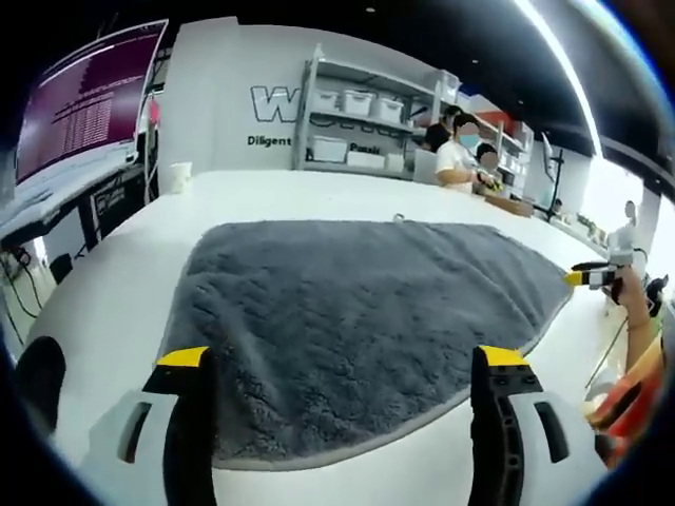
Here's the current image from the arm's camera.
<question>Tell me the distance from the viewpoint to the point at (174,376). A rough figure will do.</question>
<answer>Estimated at 6 cm.</answer>
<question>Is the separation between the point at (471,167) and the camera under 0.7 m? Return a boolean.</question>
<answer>false</answer>
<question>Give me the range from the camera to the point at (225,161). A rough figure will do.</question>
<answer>Its depth is about 218 cm.</answer>
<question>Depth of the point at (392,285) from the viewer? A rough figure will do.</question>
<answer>It's 23 cm away.</answer>
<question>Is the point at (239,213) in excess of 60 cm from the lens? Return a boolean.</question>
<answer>false</answer>
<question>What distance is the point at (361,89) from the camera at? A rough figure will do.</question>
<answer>231 cm from the camera.</answer>
